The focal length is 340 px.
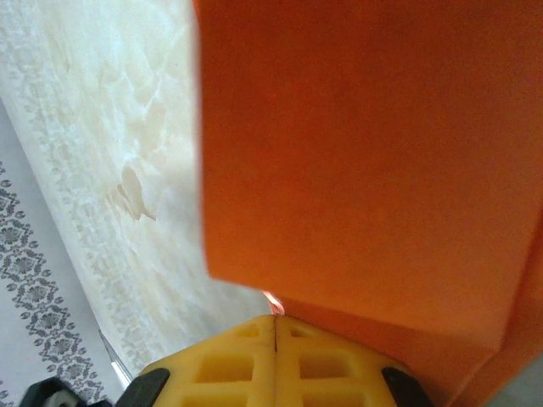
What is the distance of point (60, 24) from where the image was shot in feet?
0.508

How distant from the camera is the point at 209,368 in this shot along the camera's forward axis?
0.070 meters

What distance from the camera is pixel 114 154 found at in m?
0.162

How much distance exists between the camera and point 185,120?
0.097 meters

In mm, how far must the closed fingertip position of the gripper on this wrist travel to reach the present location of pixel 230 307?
31

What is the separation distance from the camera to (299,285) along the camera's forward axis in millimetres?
80

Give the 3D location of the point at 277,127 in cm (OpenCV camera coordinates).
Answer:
(0.1, -1.6, 6.8)

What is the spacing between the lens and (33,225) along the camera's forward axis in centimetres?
60.5

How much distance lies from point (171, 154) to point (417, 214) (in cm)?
8.3

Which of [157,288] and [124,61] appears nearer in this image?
[124,61]

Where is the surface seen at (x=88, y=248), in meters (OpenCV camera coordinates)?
(-0.197, 0.045, 0.357)

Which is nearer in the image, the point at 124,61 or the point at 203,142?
the point at 203,142

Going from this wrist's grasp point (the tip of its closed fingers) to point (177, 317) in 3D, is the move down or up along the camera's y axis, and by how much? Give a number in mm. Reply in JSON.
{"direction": "down", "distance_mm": 25}

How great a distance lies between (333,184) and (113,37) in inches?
3.98

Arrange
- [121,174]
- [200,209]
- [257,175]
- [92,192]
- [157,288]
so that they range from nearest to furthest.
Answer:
[257,175], [200,209], [121,174], [157,288], [92,192]

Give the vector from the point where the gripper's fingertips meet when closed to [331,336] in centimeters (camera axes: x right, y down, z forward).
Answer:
(1.3, -0.6, -1.7)

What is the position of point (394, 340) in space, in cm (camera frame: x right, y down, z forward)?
(2.5, 2.7, 6.7)

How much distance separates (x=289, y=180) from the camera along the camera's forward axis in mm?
70

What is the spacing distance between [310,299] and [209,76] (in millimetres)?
58

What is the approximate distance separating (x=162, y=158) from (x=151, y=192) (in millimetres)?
27

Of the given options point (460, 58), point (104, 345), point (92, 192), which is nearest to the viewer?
point (460, 58)

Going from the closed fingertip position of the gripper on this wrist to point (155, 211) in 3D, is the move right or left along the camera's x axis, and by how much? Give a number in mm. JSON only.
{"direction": "left", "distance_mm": 51}

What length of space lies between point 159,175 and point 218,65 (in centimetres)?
6.5

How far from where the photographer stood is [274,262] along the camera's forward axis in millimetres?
83

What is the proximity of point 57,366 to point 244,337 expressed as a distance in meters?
0.746

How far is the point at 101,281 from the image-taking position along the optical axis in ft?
1.226

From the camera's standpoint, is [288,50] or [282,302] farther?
[282,302]
